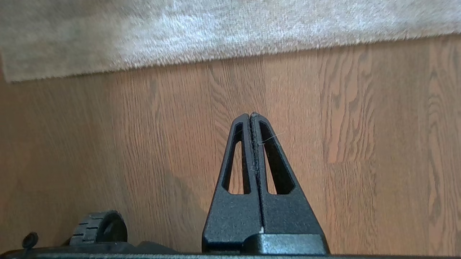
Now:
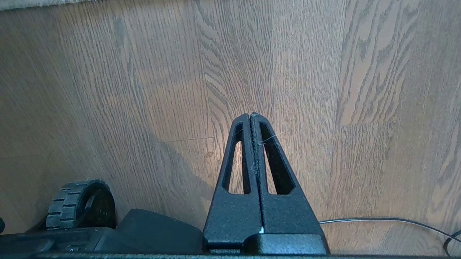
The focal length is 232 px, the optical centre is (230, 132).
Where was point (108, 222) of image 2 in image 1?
hidden
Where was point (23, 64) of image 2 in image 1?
[79, 112]
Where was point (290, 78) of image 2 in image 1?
[281, 123]
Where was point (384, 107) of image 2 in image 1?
[362, 147]
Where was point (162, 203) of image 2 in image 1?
[171, 239]
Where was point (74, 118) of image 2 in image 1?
[107, 155]
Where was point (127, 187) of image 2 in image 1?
[140, 221]
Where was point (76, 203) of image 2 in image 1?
[98, 227]
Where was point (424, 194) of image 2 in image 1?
[420, 234]
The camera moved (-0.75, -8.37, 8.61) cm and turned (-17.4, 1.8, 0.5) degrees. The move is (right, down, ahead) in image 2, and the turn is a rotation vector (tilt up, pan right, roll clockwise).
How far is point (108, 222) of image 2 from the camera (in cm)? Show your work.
In image 1: hidden, so can't triangulate
Estimated depth ≈ 52.0 cm
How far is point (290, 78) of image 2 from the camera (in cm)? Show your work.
In image 1: (281, 123)
Lens distortion: small
Corrected for the turn = (281, 123) rotated by (17.4, -1.8, -0.5) degrees = (276, 49)
Disparity in y = 49 − 78 = -29 px
Pixels from centre = 49 − 132 = -83 px
Depth = (focal length × move down − pixels from centre × move ahead) / disparity = (232 × (-8.37) − (-83) × 8.61) / (-29) = (-1941.84 − (-714.63)) / (-29) = -1227.21 / (-29) = 42.3 cm
